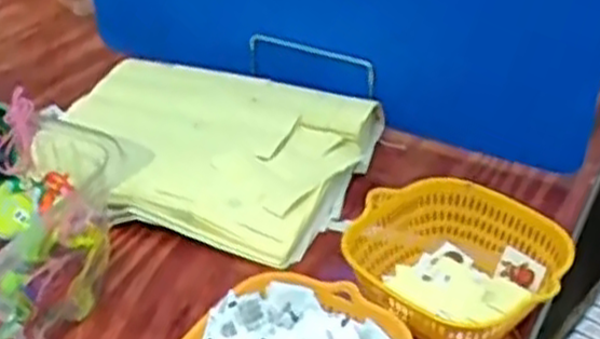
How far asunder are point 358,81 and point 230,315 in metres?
0.364

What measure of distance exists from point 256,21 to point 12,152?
0.329 metres

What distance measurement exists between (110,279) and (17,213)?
0.109 meters

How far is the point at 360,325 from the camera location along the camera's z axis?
567 mm

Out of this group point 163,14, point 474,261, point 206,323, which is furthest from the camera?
point 163,14

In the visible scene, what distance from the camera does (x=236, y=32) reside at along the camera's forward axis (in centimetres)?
91.5

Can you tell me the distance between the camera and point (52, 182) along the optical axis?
2.086 ft

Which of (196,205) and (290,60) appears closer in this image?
(196,205)

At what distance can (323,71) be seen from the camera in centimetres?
87.3

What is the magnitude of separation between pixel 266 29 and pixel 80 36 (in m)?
0.345

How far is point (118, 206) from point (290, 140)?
0.577ft

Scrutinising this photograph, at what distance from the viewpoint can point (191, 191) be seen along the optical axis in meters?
0.724

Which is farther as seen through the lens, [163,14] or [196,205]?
[163,14]

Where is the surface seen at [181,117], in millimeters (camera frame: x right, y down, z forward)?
(-116, -52, 806)

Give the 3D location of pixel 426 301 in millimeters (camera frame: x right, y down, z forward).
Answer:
(102, 106, 659)

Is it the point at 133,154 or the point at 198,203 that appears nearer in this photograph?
the point at 133,154

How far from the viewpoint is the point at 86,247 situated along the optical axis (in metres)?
0.626

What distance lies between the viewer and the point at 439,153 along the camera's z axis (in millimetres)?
826

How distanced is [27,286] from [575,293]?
91.3 centimetres

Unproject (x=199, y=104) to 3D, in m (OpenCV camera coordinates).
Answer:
(-0.101, -0.065, 0.820)

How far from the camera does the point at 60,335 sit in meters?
0.639

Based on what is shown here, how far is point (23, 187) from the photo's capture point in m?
0.636

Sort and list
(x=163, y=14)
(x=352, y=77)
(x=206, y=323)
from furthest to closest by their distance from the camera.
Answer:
(x=163, y=14) → (x=352, y=77) → (x=206, y=323)
